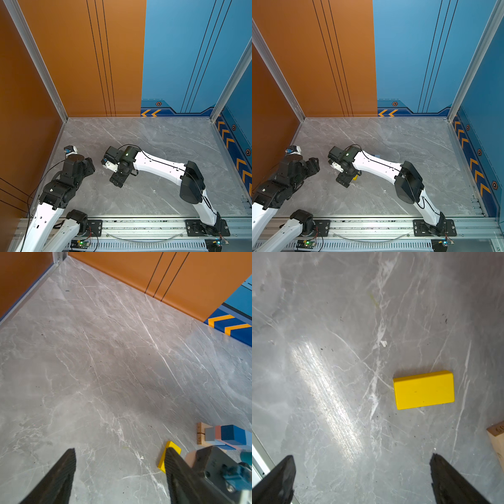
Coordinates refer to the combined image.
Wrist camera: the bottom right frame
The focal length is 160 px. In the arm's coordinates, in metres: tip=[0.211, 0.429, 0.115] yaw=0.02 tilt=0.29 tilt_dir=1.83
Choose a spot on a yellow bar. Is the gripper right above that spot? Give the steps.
Yellow bar: at (424, 390)
Spot straight below the gripper: (367, 401)
Gap right in the image: about 0.060 m
Gap up in the image: about 0.019 m
Image right, in the arm's axes = (cos(yaw), sin(yaw)) = (cos(0.02), sin(0.02)) = (1.000, 0.020)
Image up, in the arm's axes = (-sin(yaw), cos(yaw)) = (-0.020, 1.000)
Move = gap right * image right + gap up * image up = 0.060 * (1.000, 0.020) + 0.019 * (-0.020, 1.000) = (0.060, 0.020) m
Goal = tip + move = (0.211, 0.429) + (0.060, 0.020) = (0.271, 0.449) m
Distance to move = sqrt(0.060^2 + 0.020^2) = 0.063 m
Lined up (within 0.02 m)? 0.063 >= 0.02, so no
